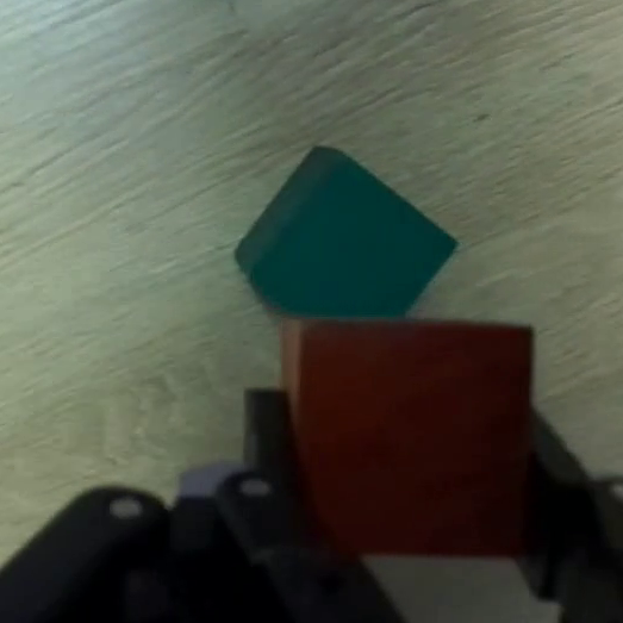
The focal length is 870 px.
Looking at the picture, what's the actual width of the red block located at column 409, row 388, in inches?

1.5 in.

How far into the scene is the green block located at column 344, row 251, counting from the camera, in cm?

27.0 cm.

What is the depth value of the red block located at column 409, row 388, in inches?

5.7 in.

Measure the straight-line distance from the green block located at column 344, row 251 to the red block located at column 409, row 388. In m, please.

0.131 m.

